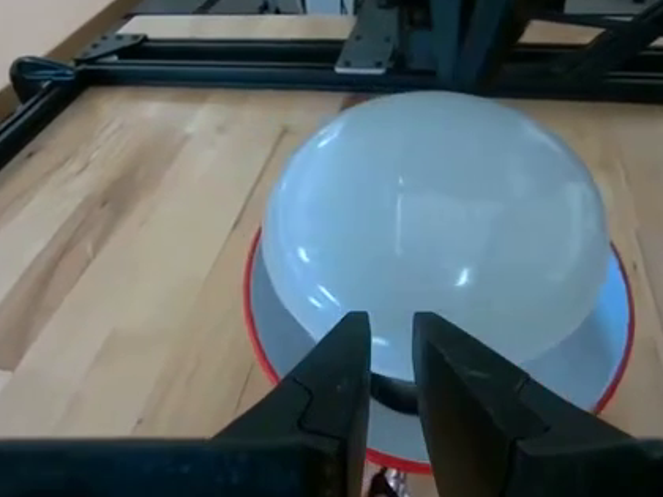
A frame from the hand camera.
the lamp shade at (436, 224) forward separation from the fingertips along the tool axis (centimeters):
3.4
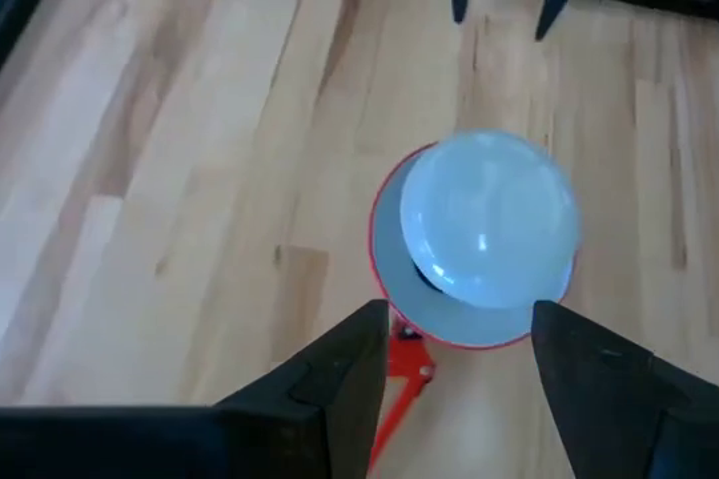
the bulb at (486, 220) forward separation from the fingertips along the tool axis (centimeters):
10.8
